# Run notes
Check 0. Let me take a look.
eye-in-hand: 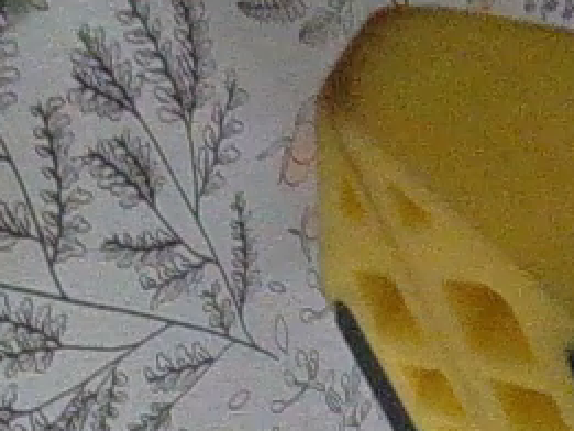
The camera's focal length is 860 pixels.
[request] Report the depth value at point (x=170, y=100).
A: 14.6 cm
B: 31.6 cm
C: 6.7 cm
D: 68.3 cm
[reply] A
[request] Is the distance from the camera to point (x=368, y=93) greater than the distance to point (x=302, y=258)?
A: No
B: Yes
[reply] A
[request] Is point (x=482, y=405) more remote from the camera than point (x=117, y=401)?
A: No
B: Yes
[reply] A
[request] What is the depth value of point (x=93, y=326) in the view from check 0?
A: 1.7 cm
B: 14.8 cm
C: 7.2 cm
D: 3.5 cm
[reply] B
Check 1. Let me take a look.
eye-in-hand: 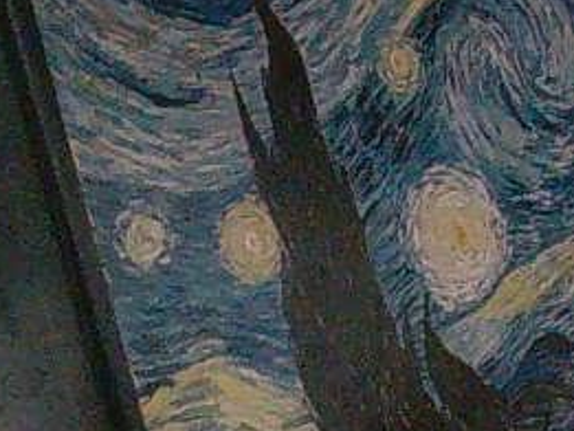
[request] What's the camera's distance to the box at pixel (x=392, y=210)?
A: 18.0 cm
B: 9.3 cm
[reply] A
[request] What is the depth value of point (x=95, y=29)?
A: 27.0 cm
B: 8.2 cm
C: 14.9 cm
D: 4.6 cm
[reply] C
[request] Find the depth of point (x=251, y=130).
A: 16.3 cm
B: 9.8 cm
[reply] A
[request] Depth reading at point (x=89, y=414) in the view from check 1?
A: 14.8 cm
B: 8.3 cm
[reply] A
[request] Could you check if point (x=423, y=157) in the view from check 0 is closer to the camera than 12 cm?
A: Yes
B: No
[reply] A
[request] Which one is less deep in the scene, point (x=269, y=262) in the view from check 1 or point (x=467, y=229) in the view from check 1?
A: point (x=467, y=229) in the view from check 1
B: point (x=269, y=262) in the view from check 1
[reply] B
